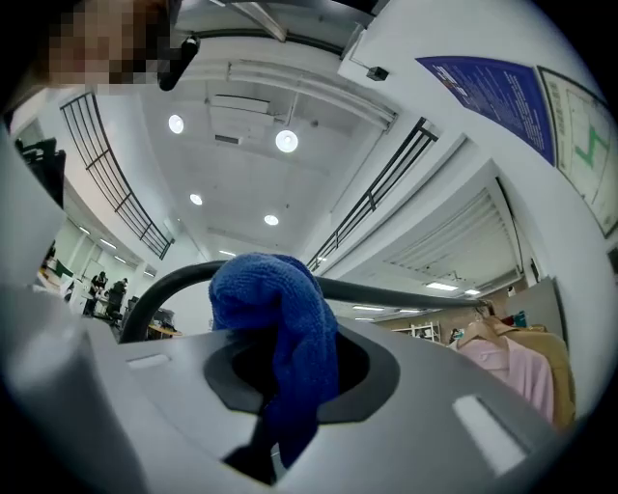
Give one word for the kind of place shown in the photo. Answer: Office
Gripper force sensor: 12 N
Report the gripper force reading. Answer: 12 N
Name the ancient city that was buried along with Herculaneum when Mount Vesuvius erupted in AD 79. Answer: Pompeii
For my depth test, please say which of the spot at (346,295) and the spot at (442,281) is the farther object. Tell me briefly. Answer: It would be the spot at (442,281).
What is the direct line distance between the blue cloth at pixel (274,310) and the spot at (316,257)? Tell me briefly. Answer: My estimate is 4.29 m.
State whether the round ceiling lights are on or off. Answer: Switched on
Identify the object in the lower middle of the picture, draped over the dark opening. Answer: It is a blue cloth, like a towel.
